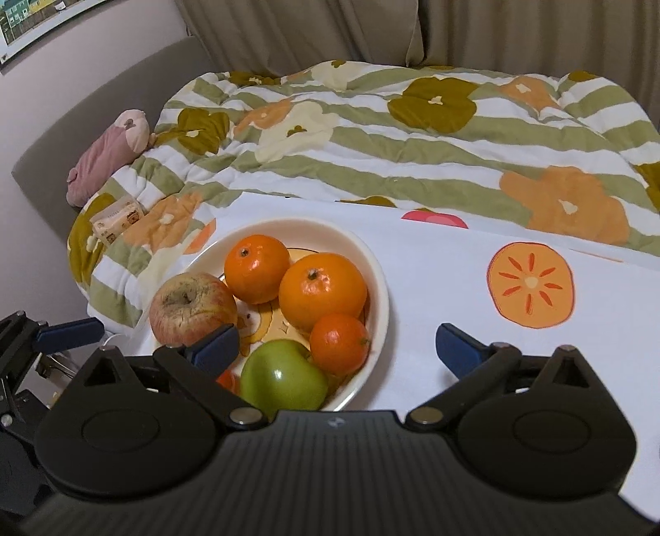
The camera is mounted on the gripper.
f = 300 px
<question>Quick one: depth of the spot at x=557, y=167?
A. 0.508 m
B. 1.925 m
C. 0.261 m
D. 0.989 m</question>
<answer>A.</answer>
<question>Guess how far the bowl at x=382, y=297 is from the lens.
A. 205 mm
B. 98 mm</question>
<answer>A.</answer>
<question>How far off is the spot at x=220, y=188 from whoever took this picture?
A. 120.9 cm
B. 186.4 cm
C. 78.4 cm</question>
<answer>C.</answer>
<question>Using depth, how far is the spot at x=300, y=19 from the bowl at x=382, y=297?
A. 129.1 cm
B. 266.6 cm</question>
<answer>A.</answer>
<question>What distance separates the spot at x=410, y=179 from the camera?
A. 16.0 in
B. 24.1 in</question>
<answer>B.</answer>
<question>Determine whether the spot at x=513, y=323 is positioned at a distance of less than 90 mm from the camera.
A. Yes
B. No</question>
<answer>B.</answer>
